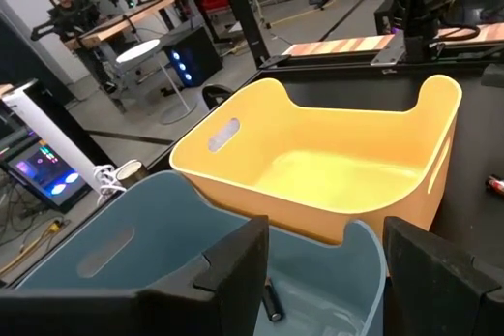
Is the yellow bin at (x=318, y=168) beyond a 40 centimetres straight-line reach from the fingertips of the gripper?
No.
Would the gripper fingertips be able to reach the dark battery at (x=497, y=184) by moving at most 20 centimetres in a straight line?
No.
